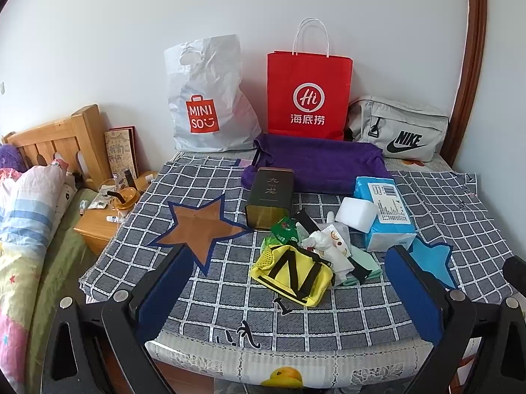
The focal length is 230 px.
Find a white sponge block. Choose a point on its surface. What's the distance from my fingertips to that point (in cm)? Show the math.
Where the fingertips would meet: at (289, 241), depth ~ 13.1 cm
White sponge block: at (356, 212), depth ~ 37.5 cm
Ahead = object depth - fingertip depth = 37.5 - 13.1 = 24.4 cm
Right of the fingertips ~ 11.3 cm
Down from the fingertips ~ 1.8 cm
Straight-line distance = sqrt(ahead**2 + right**2 + down**2) = sqrt(24.4**2 + 11.3**2 + 1.8**2) = 26.9 cm
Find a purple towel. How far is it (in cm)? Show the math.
Pixel: (329, 167)
Opposite edges: (256, 161), (385, 169)
Size in pixels = sqrt((385 - 256)**2 + (169 - 161)**2) = 129 px
True size ~ 33.7 cm
Depth = focal length * true size / size in pixels = 230 * 33.7 / 129 = 60.1 cm
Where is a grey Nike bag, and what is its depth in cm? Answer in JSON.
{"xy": [408, 131], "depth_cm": 62.0}
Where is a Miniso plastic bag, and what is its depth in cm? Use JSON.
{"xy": [213, 116], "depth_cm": 53.6}
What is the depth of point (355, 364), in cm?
22.3
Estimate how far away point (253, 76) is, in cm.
66.7
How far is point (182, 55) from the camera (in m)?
0.449
